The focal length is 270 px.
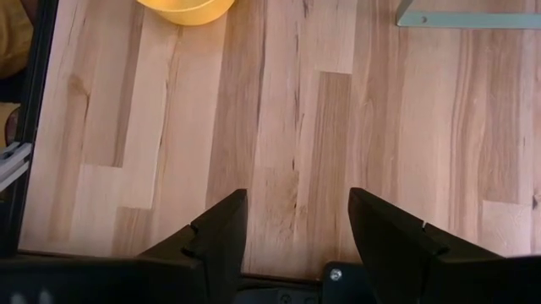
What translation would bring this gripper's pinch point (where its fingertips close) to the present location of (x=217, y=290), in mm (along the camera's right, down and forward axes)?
(-25, 16, -41)

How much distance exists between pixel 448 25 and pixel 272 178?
23.5 cm

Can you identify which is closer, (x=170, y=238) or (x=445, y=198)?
(x=170, y=238)

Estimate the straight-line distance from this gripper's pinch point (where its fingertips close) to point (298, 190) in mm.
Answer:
157

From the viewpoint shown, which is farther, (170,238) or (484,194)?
(484,194)

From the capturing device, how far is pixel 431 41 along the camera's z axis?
0.273 m

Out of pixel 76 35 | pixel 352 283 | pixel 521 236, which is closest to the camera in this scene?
pixel 352 283

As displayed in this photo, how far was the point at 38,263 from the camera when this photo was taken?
3.5 centimetres

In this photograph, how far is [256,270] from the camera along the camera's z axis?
260mm

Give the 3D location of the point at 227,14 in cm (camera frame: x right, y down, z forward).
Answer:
(-4.9, -14.3, 28.3)

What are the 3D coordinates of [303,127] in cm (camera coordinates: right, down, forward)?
(2.8, -2.4, 27.0)

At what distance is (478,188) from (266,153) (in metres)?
0.205

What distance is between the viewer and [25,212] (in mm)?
272

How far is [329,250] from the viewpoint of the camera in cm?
25.9

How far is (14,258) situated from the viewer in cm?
26.5

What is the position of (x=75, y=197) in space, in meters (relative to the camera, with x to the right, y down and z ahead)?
(-0.200, 0.045, 0.272)

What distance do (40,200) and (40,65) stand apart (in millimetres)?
141

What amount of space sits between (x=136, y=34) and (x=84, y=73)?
0.222ft

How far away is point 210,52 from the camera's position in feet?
0.918

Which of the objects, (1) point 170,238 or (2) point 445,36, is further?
(2) point 445,36

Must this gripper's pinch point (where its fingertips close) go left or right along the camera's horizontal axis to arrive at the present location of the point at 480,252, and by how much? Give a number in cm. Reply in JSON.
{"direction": "right", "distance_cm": 3.4}

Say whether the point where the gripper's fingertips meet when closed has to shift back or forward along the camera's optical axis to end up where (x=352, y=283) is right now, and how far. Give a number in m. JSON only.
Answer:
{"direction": "forward", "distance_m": 0.122}

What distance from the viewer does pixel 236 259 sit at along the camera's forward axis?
0.086 m

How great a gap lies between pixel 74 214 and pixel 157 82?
6.15 inches

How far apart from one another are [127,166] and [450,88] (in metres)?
0.330

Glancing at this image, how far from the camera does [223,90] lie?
0.906ft

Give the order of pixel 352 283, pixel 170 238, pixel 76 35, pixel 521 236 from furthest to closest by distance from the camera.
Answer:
pixel 76 35, pixel 521 236, pixel 352 283, pixel 170 238
